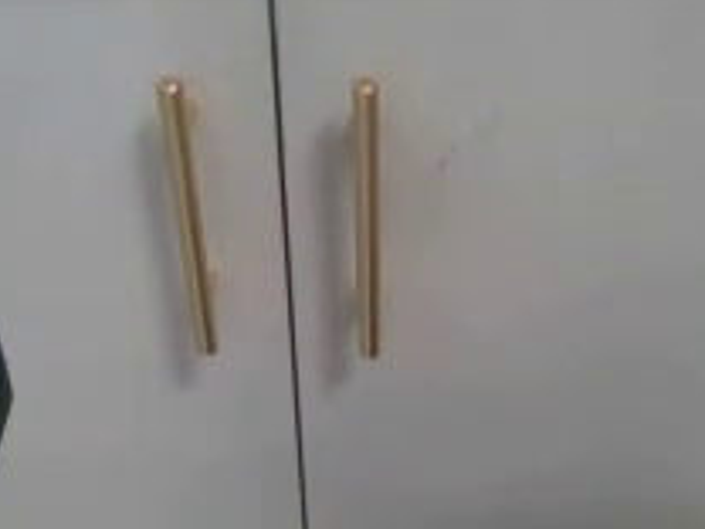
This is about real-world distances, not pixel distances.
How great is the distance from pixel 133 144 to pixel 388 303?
151 mm

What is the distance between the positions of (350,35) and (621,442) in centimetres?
29.6

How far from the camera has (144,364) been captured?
599mm

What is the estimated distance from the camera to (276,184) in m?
0.528

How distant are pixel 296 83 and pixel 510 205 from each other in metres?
0.118

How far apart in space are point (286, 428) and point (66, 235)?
17.1cm

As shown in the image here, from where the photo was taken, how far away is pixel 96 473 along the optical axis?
2.147 ft

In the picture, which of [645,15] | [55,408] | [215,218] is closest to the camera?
[645,15]

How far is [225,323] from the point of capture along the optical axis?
582 mm

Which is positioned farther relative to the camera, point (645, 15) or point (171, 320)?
point (171, 320)

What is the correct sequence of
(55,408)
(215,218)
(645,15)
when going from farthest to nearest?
(55,408), (215,218), (645,15)

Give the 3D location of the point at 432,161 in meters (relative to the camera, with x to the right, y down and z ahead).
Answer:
(0.036, -0.046, 0.519)

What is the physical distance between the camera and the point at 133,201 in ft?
1.755

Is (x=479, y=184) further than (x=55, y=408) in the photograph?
No

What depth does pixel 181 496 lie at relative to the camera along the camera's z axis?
2.190 feet

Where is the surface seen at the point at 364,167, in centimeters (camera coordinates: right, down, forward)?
(0.5, -4.0, 48.6)

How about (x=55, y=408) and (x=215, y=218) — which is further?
(x=55, y=408)

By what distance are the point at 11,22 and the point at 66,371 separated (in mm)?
204

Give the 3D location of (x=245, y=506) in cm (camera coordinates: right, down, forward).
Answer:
(-6.6, 15.0, 67.2)

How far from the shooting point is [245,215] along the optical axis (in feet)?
1.769

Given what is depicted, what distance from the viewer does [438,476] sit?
2.149 feet

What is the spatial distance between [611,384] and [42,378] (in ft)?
1.028

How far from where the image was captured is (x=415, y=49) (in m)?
0.484
